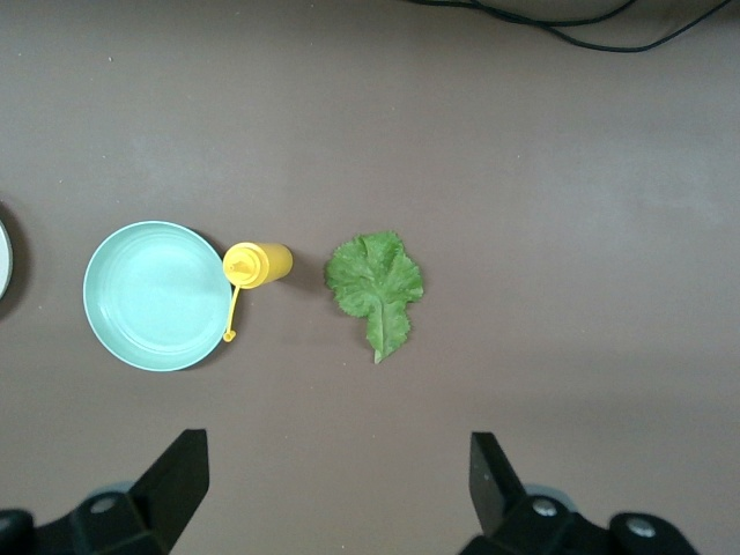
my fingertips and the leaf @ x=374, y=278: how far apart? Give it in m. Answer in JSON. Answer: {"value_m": 0.423}
